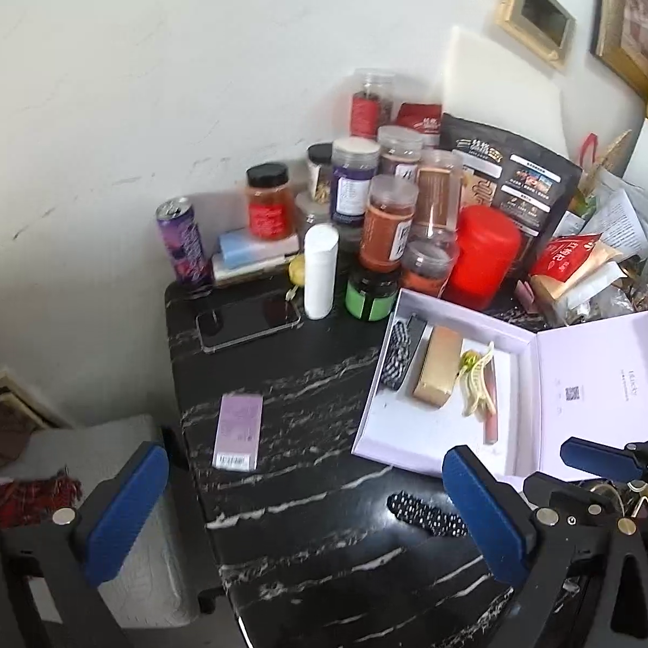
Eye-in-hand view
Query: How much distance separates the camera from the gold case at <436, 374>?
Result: 14.9in
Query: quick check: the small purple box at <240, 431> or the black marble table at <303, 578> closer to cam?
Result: the black marble table
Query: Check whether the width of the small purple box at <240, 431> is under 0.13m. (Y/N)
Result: Y
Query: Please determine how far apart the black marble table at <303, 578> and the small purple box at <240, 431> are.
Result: 7.1in
